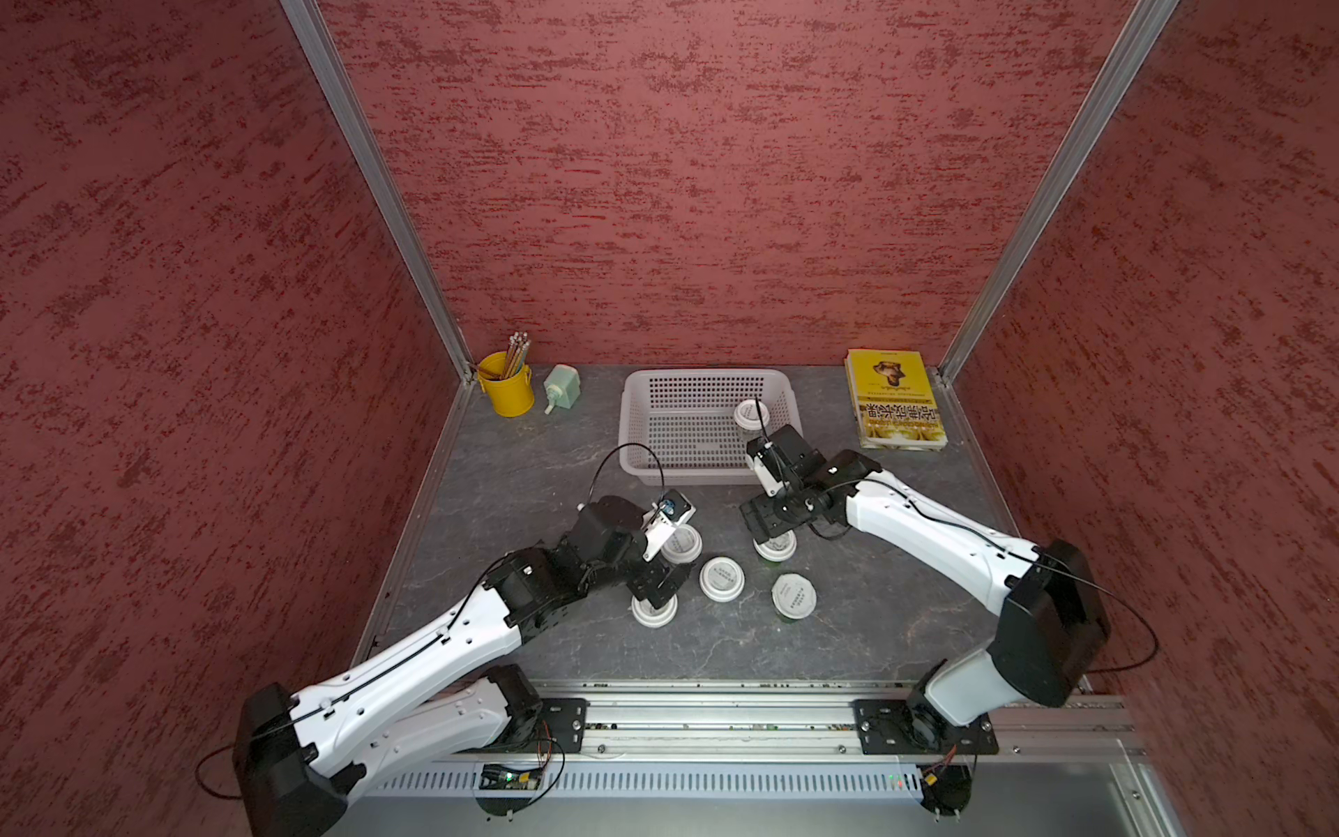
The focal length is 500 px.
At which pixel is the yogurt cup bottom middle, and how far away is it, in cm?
(722, 579), 83.7 cm
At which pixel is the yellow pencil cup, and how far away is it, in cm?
(512, 396), 110.1 cm
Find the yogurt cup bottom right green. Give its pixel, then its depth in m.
(793, 595), 0.822 m
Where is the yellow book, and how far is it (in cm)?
(893, 395), 114.5 cm
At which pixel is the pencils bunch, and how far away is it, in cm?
(517, 347), 103.6 cm
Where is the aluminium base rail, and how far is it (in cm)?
(1045, 724), 77.6 cm
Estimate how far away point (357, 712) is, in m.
0.421
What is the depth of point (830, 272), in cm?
105.8
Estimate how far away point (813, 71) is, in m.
0.774
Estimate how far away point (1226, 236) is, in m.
0.630
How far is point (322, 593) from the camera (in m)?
0.787
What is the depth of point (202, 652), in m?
0.589
